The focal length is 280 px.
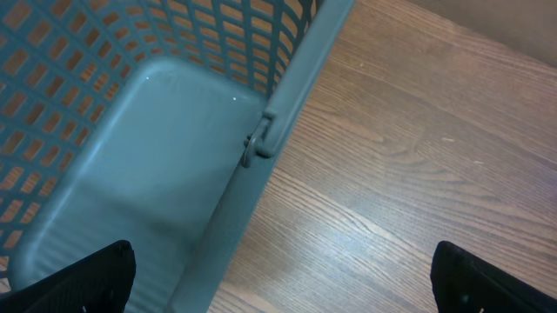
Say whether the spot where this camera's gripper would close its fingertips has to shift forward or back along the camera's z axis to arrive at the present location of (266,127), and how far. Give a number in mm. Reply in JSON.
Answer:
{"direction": "forward", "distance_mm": 42}

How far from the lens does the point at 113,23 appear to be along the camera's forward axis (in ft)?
1.135

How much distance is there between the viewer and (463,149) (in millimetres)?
428

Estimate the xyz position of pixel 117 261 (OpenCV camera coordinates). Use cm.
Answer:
(-4.9, 3.1, 8.4)

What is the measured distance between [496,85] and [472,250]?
0.887ft

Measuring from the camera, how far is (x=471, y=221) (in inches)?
15.75

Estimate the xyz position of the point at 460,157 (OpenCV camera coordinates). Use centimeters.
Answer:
(27.3, 0.0, 42.4)

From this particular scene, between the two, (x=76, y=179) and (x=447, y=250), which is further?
(x=76, y=179)

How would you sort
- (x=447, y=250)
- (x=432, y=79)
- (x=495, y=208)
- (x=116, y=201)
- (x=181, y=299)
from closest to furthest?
(x=447, y=250) < (x=181, y=299) < (x=116, y=201) < (x=495, y=208) < (x=432, y=79)

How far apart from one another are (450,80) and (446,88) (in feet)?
0.056

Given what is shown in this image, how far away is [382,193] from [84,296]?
392 mm

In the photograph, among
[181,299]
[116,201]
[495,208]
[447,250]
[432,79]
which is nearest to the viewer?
[447,250]

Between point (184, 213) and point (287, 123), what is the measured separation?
0.286 meters

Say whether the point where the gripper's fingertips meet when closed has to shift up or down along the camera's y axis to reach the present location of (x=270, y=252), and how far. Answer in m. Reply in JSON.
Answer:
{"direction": "down", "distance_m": 0.096}

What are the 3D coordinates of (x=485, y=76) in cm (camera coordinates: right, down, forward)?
(33.7, -13.4, 46.0)

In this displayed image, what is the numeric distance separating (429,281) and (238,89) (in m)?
0.377

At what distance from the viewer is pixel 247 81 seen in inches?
15.58

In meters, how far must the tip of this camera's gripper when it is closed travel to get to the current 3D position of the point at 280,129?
0.062

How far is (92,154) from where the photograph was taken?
389 millimetres

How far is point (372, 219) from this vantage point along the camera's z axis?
399 millimetres

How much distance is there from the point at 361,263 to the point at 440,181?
0.170 meters

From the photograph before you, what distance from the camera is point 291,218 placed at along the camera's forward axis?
0.399m

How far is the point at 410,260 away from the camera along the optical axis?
15.18 inches

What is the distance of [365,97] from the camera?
1.471 ft

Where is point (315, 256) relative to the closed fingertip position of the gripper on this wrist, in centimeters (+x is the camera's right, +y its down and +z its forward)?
(4.9, 10.1, 29.1)

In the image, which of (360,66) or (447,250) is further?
(360,66)

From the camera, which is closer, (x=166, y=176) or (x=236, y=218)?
(x=236, y=218)
